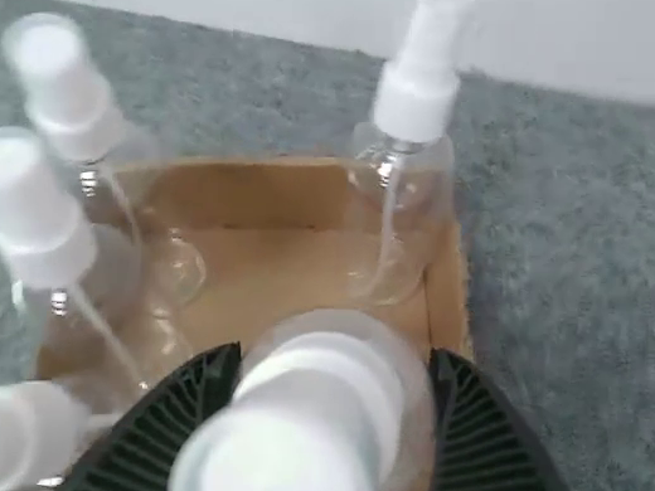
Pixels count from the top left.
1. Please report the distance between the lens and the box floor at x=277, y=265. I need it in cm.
30 cm
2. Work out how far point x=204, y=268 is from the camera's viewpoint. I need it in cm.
30 cm
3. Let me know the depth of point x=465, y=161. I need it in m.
0.35 m
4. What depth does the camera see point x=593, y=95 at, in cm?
37 cm
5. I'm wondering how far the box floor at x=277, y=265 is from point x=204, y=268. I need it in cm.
4 cm
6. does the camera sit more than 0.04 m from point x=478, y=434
Yes
